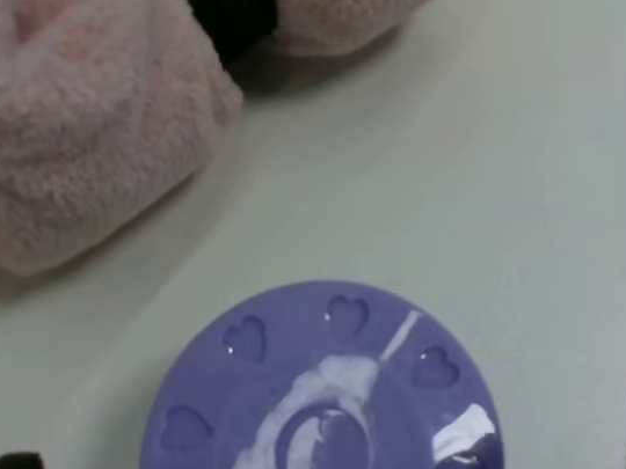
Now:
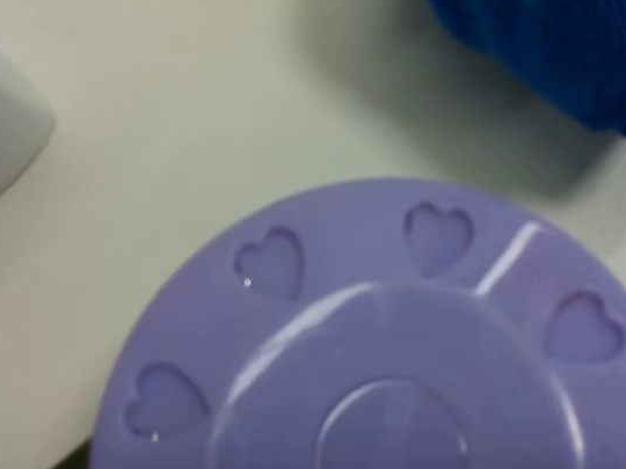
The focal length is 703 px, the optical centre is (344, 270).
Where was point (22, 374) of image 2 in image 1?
out of view
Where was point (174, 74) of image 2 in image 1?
out of view
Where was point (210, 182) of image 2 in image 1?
out of view
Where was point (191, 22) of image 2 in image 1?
out of view
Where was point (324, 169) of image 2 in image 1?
out of view
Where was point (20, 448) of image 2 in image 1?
out of view
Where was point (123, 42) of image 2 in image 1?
out of view
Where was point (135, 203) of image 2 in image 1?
out of view
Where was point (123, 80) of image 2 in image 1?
out of view
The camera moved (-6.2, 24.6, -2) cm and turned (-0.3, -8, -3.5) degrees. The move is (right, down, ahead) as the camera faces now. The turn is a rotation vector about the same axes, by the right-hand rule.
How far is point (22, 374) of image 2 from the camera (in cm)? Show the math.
Match in image 1: out of view, so can't triangulate
Depth by eye ≈ 14.7 cm
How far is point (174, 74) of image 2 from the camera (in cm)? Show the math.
Match in image 1: out of view, so can't triangulate
Depth by eye ≈ 16.7 cm
